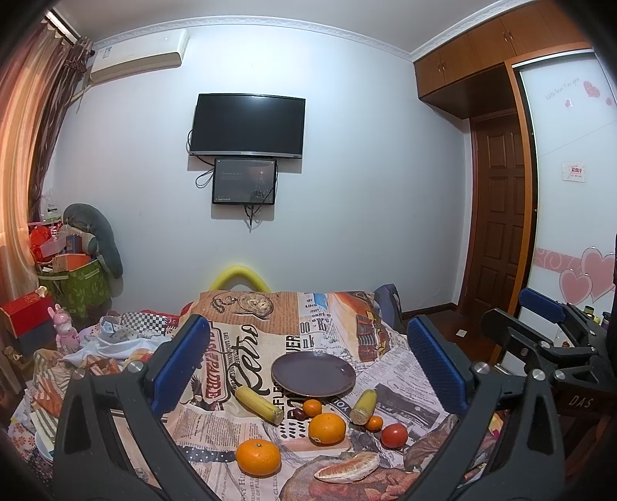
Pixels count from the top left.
1. Say the depth of the spot at 282,239.
1.59 meters.
2. Depth check: is the spot at 425,288 in front of the spot at 257,139 from the camera's point of view? Yes or no?
No.
3. Compare the depth of the spot at 357,306 and the spot at 154,89; which is closer to the camera?
The spot at 357,306.
4. Looking at this photo, what's the depth of the spot at 204,74?
1.22 meters.
5. Tell me the distance from the camera to the spot at 258,259.
1.57 meters.
